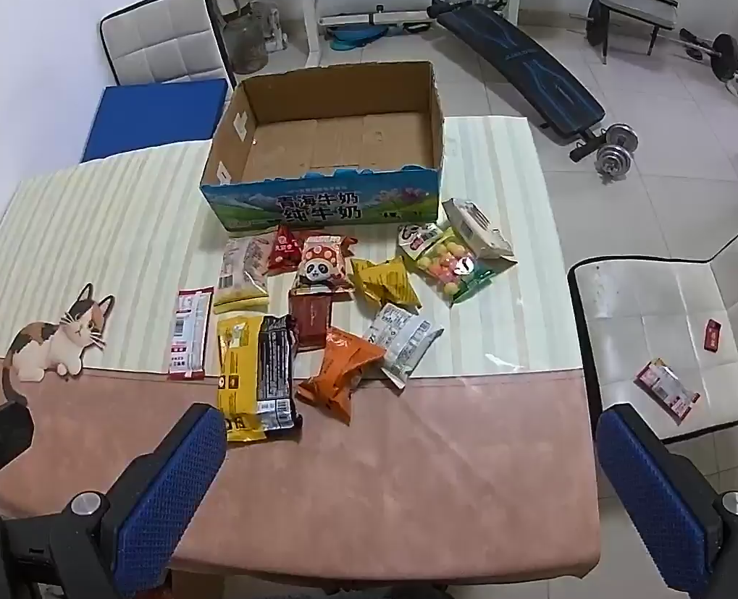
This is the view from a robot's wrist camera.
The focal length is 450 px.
Estimate the distance from the camera to the point at 615,244. Answer in millimeters. Reply in plain English. It's about 1361 mm away.
From the camera's point of view, how much farther is the point at 253,166 than the point at 388,516? Answer in millimeters. Reply in plain English. By about 249 mm.
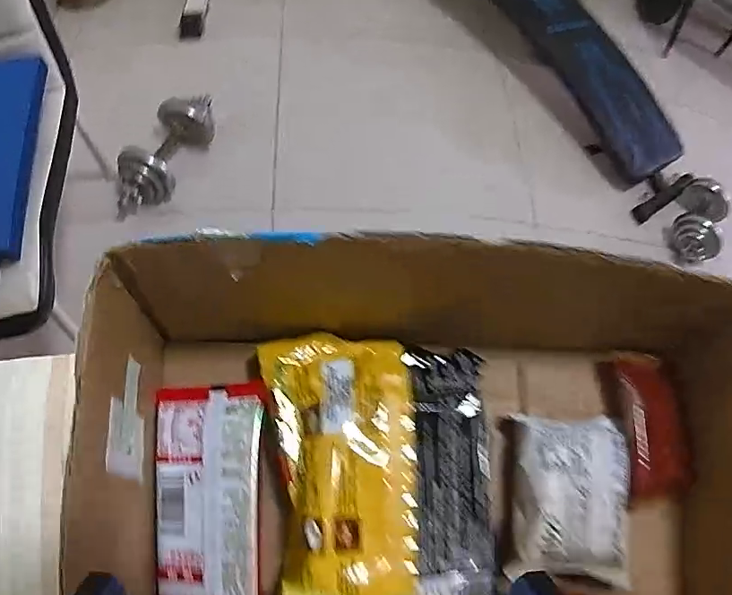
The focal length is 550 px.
Estimate the distance from the camera to the point at 133,470. Answer in millimeters. Reply in plain English. It's about 218 mm away.
From the camera's point of view, how much farther is the point at 131,202 than the point at 5,401? Answer in millimeters. Reply in plain English. By about 743 mm.
